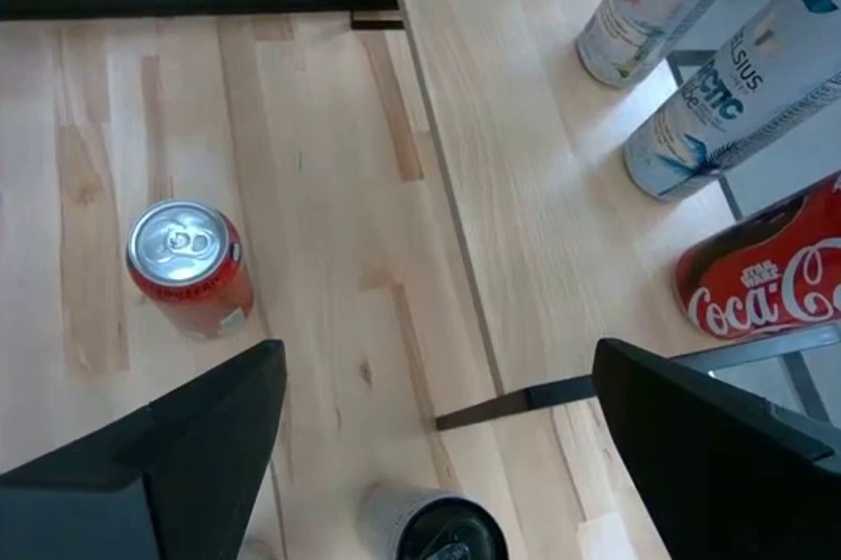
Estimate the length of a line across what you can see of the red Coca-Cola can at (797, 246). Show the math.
True size: about 6.2 cm
Opposite edges: (786, 200), (815, 323)
Apparent size = sqrt((815 - 786)^2 + (323 - 200)^2) = 126 px
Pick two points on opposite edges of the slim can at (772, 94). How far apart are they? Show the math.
True size: about 5.4 cm
Opposite edges: (735, 35), (793, 126)
Apparent size = sqrt((793 - 735)^2 + (126 - 35)^2) = 108 px
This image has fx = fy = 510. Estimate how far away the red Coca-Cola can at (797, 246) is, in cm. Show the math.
Depth = focal length * true size / apparent size = 510 * 6.2 / 126 = 25.1 cm
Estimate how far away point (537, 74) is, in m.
0.35
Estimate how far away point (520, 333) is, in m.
0.29
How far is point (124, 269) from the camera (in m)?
0.40
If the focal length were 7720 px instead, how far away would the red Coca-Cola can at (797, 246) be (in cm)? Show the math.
Depth = focal length * true size / apparent size = 7720 * 6.2 / 126 = 379.9 cm
